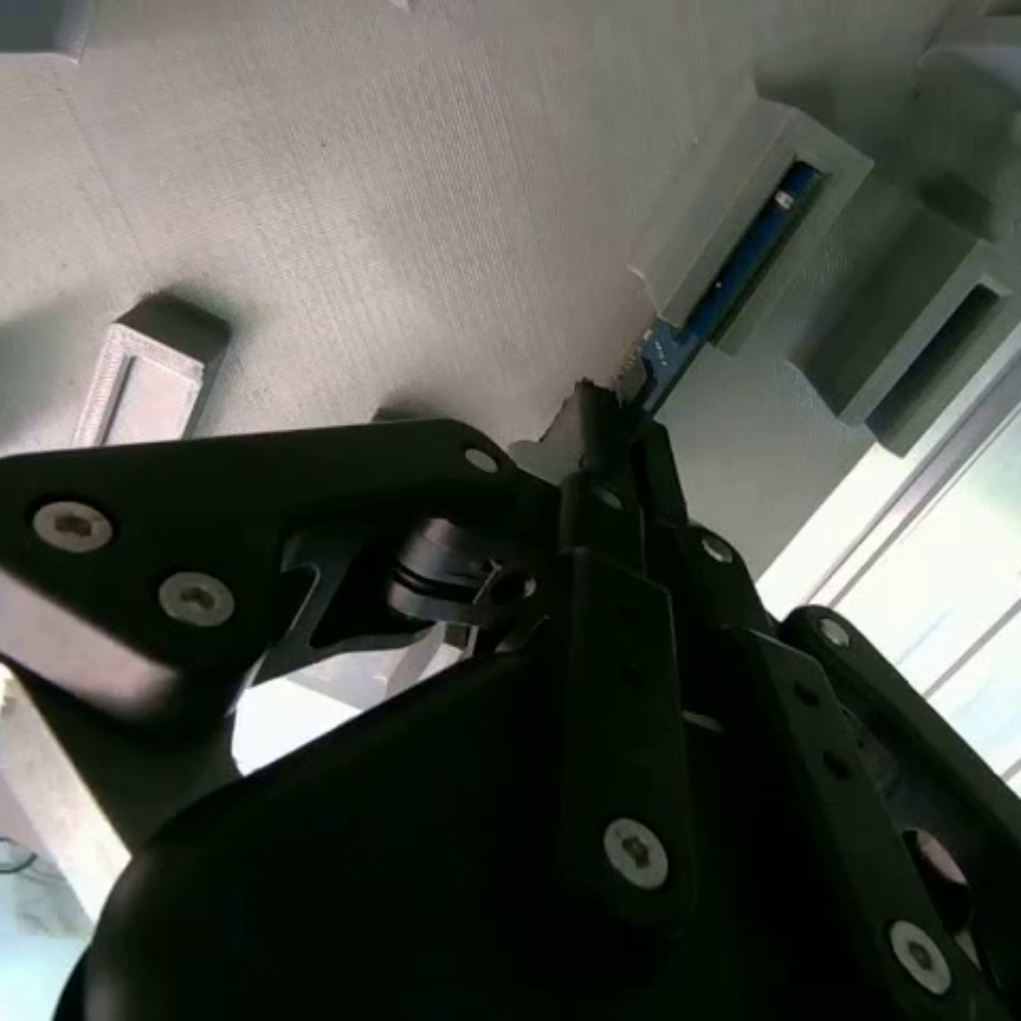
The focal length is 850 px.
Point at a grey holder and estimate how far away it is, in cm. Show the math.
Location: (732, 171)
Edges: (670, 322), (808, 118)
Size in the image = sqrt((808 - 670)^2 + (322 - 118)^2) = 246 px
Real size ≈ 3.4 cm
Depth = focal length * real size / size in the image = 850 * 3.4 / 246 = 11.7 cm
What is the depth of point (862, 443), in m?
0.17
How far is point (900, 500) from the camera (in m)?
0.18
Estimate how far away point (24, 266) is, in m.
0.15
